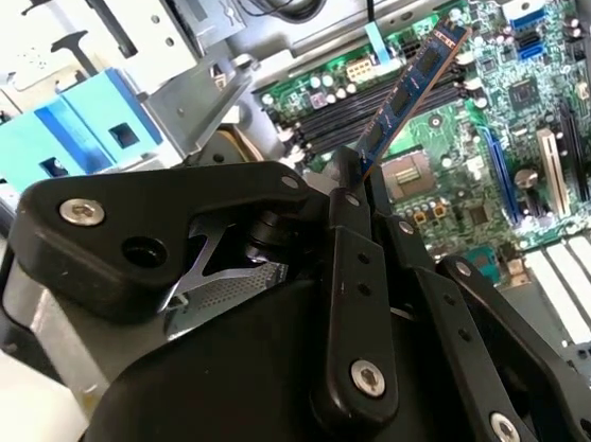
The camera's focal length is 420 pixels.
> The ram would fall on which page of a book spread, right or left, if the image is printed mirrored?
left
> Would the ram be right of centre in a horizontally flipped copy of this image?
no
